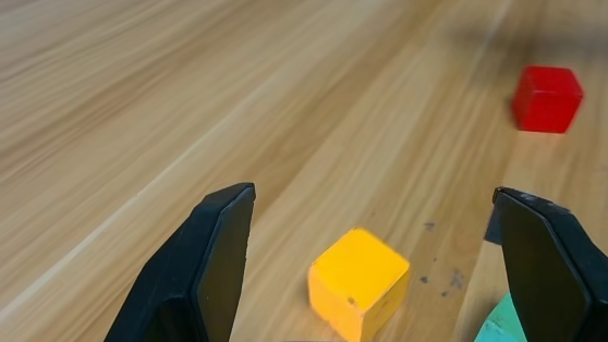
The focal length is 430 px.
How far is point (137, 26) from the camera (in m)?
0.493
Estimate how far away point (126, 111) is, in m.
0.381
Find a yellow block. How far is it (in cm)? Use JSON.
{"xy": [360, 277], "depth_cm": 21.9}
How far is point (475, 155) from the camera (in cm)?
35.2
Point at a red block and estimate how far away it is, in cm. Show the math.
Location: (548, 97)
Endpoints: (515, 96), (580, 102)
Span in the image = sqrt((580 - 515)^2 + (102 - 96)^2) = 65 px
Actual span ≈ 5.3 cm
Distance from the camera = focal length * actual span / span in the image = 430 * 5.3 / 65 = 35.1 cm
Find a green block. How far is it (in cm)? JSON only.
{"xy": [500, 337], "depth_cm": 20.1}
